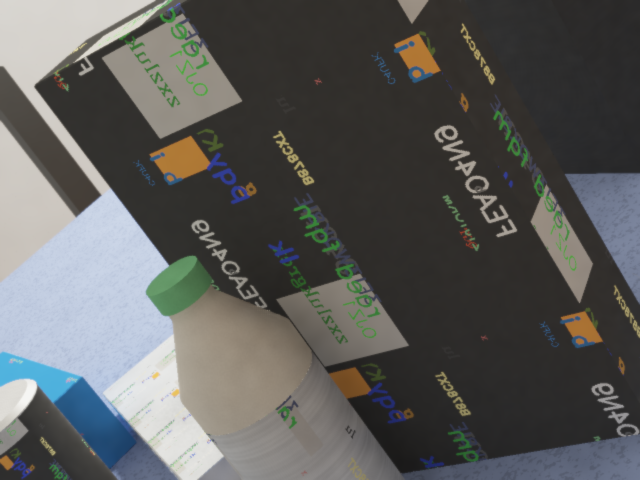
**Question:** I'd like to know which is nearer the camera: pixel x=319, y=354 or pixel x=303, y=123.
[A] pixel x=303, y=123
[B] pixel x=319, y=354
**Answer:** A

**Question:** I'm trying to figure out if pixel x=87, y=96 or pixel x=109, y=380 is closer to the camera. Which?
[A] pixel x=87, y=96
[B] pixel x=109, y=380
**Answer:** A

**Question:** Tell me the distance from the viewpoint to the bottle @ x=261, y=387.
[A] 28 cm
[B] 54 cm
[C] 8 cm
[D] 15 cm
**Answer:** B

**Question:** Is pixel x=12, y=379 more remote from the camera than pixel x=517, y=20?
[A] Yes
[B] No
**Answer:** A

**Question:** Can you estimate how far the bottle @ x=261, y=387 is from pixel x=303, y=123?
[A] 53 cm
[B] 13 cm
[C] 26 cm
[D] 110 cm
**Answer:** B

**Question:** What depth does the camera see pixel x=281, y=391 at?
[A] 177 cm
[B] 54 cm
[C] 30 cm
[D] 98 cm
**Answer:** B

